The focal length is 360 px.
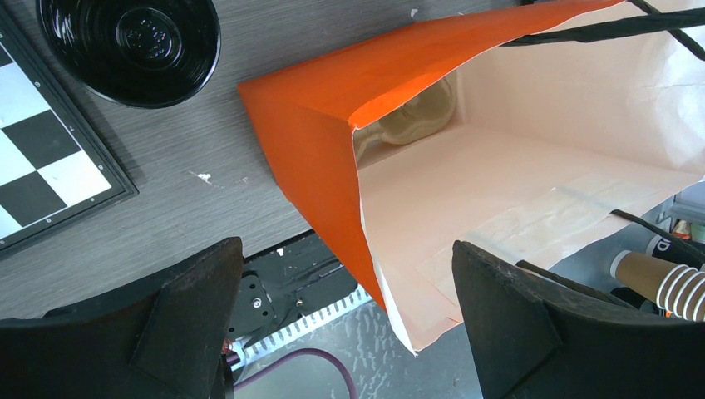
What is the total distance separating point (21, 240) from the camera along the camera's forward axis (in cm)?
28.9

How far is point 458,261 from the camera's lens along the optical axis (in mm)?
140

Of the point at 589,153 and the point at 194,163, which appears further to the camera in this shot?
the point at 194,163

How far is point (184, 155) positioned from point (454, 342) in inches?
19.13

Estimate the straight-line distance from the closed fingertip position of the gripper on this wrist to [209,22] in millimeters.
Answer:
165

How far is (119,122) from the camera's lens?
0.309 m

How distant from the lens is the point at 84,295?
0.339 meters

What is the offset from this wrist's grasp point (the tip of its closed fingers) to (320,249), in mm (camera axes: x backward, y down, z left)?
(-281, 39, 36)

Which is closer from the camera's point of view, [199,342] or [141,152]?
[199,342]

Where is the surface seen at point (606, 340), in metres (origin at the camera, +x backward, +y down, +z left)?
(-0.059, 0.023, -0.042)

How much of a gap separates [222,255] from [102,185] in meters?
0.242

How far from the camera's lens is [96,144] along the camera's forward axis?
290 mm

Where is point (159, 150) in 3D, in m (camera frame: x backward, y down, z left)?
(-0.328, -0.048, 0.177)

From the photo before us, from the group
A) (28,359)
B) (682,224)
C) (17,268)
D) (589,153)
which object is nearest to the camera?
(28,359)

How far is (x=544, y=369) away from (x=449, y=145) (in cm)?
32.0

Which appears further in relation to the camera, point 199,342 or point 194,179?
point 194,179

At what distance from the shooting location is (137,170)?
326mm

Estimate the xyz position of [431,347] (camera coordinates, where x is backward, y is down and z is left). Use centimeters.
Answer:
(-56.0, 22.7, -12.3)

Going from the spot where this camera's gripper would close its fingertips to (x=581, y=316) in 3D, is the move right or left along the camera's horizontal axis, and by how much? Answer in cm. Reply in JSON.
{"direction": "right", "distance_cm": 4.6}

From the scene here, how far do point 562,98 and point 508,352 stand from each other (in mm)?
250

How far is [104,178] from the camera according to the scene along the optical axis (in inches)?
11.76

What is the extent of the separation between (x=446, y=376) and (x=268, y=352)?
12.61 inches

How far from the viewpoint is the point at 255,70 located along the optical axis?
1.119 feet

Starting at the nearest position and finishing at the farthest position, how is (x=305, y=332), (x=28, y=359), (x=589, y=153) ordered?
(x=28, y=359)
(x=589, y=153)
(x=305, y=332)

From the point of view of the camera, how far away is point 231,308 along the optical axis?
0.136 metres

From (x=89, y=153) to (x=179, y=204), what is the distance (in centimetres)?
8.7

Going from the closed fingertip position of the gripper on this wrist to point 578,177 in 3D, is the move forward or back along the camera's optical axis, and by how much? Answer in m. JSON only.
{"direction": "forward", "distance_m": 0.097}
